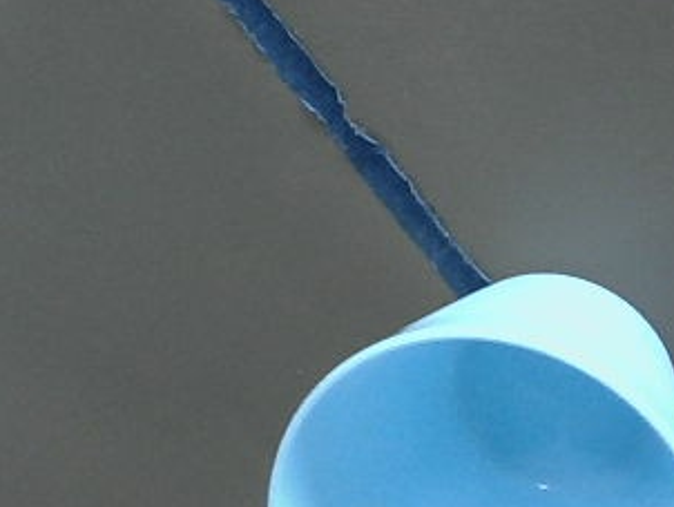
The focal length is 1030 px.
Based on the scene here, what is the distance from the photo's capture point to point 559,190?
240mm

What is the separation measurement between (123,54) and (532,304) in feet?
0.438

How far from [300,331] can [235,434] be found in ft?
0.119

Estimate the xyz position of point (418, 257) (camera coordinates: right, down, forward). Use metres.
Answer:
(0.020, 0.001, 0.255)

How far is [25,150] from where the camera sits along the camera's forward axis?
288mm

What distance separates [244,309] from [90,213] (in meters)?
0.051

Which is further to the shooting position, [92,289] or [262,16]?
[92,289]

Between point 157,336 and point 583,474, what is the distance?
118 mm

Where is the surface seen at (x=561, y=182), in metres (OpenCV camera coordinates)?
(0.052, -0.017, 0.239)

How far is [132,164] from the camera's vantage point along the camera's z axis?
0.908 ft

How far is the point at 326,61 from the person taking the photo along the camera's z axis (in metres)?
0.252

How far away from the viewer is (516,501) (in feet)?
0.797

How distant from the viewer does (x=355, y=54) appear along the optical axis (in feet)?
0.817

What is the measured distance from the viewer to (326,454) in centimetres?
19.5

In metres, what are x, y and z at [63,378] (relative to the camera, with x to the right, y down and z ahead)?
(-0.078, 0.035, 0.300)

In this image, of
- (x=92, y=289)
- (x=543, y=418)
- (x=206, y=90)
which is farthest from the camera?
(x=92, y=289)

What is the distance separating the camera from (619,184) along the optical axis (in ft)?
0.770

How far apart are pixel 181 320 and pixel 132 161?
0.045 meters

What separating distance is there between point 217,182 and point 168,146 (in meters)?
0.017

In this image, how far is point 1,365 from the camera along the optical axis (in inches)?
12.07

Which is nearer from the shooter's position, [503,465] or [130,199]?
[503,465]

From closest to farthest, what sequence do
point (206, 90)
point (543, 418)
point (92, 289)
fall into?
point (543, 418) < point (206, 90) < point (92, 289)
